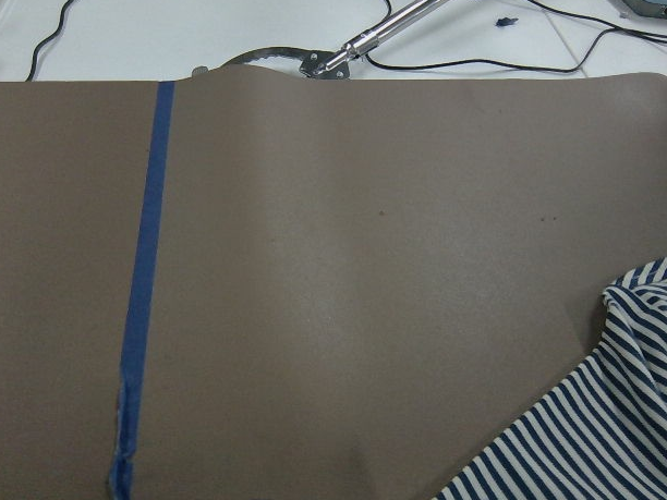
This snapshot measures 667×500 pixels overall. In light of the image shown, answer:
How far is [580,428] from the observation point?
8.32 inches

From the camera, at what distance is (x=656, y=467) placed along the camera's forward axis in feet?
0.661

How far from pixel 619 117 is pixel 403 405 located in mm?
258

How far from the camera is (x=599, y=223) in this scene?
0.283 meters

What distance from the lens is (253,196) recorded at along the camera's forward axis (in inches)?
10.77

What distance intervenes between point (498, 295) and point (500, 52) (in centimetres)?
41.1

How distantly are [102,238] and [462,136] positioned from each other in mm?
215

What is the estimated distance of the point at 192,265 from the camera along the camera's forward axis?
24.6 centimetres

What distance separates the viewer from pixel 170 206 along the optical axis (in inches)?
10.45

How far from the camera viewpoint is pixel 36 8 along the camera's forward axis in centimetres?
54.0

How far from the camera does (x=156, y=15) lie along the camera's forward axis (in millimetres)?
549

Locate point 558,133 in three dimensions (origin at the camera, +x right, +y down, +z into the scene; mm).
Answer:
(145, -75, 325)

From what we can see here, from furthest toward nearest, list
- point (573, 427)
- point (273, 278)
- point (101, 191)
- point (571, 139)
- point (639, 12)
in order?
point (639, 12), point (571, 139), point (101, 191), point (273, 278), point (573, 427)

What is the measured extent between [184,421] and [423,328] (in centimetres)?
11.1

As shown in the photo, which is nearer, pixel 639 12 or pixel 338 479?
pixel 338 479

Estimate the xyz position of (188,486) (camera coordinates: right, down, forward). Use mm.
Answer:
(-54, 88, 190)

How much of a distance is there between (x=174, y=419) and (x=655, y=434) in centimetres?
19.4

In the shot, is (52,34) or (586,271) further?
(52,34)

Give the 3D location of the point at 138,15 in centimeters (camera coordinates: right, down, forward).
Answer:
(-21.0, -25.3, 54.7)

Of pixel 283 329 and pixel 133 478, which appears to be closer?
pixel 133 478

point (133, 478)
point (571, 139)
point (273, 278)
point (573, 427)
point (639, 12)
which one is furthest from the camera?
point (639, 12)

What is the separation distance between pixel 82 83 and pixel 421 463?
0.292 m

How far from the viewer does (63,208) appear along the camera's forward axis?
0.852 feet
